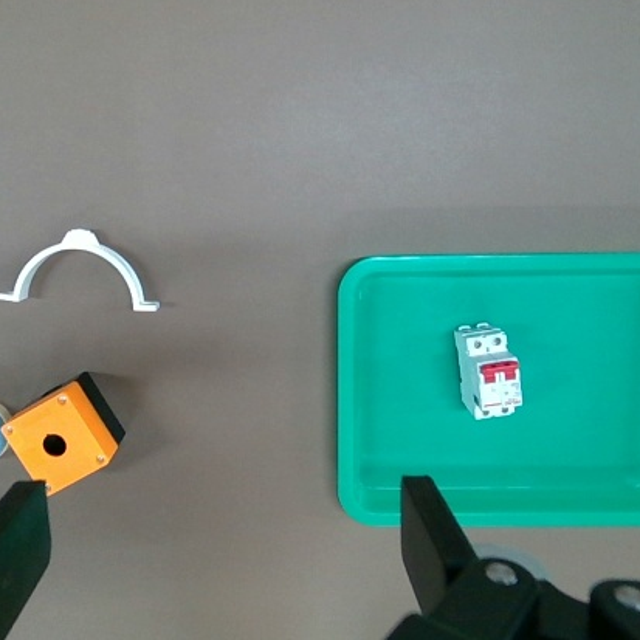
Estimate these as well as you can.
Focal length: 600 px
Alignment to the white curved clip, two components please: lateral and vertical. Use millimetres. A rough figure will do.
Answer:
154 mm left / 41 mm up.
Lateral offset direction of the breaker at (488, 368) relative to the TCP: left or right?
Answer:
Right.
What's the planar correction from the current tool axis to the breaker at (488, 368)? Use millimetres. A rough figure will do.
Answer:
205 mm right / 63 mm down.
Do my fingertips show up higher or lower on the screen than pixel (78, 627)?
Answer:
Higher.
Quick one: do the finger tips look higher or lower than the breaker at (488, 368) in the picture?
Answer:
Lower.
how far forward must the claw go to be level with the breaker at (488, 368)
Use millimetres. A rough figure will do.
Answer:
337 mm.
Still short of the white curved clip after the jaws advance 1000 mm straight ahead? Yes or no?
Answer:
No.
